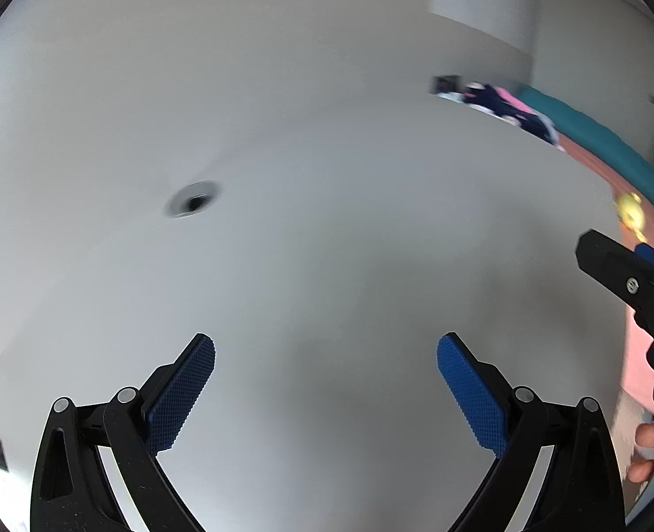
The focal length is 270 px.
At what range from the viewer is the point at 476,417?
69 mm

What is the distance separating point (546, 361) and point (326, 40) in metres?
0.45

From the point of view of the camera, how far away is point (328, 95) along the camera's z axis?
1.204 feet

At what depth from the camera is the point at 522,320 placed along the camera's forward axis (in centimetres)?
16.3

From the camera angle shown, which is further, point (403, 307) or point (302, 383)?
point (403, 307)

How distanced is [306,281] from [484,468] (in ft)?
0.57

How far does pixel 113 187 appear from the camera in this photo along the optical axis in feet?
0.72

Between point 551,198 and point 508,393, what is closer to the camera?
point 508,393

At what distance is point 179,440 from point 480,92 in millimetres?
915

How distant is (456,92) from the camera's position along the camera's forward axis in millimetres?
614

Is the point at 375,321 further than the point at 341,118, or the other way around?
the point at 341,118

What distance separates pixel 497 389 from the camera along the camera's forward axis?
66 mm

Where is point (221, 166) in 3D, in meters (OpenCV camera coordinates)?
(-0.134, -0.126, 0.314)

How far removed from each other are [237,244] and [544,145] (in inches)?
22.69

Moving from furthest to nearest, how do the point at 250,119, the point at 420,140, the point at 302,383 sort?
1. the point at 420,140
2. the point at 250,119
3. the point at 302,383

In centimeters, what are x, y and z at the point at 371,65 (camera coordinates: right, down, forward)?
(7.9, -35.1, 38.2)

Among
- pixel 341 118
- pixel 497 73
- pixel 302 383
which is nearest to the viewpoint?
pixel 302 383

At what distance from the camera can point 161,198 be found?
0.900ft

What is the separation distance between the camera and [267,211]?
0.25 meters

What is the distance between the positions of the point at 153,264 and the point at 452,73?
2.692 ft

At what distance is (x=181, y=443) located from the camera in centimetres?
12.2

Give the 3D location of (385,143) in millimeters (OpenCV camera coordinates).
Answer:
(77, -162, 333)

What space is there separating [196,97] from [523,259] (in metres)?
0.37
